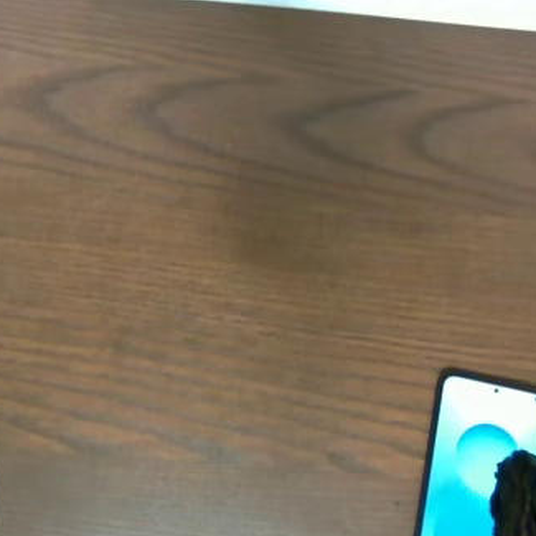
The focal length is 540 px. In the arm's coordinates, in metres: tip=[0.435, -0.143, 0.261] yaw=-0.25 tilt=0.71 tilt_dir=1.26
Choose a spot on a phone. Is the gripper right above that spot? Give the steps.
Phone: at (492, 411)
Where the gripper would land: (220, 446)
Offset right in the image ≈ 0.180 m
Offset up in the image ≈ 0.023 m
Image right, in the arm's axes = (cos(yaw), sin(yaw)) = (cos(-0.25), sin(-0.25)) = (0.969, -0.247)
Image up, in the arm's axes = (-sin(yaw), cos(yaw)) = (0.247, 0.969)
Move = offset right × image right + offset up × image up = 0.180 × (0.969, -0.247) + 0.023 × (0.247, 0.969) = (0.180, -0.022) m
New position = tip + move = (0.435, -0.143) + (0.180, -0.022) = (0.615, -0.165) m
Distance to move = √(0.180² + (-0.022)²) = 0.181 m
Lined up (within 0.02 m)? 0.181 ≥ 0.02, so no
